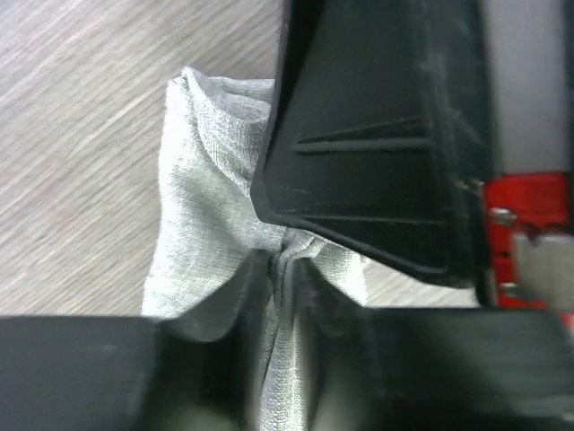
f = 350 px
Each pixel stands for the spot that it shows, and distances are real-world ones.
The distance from the point at (26, 208) to the point at (357, 27) is 163 mm.
Of the point at (189, 108) and the point at (357, 27), the lower depth value goes to the point at (357, 27).
From where the picture was taken, the point at (26, 208) is about 157 mm away.
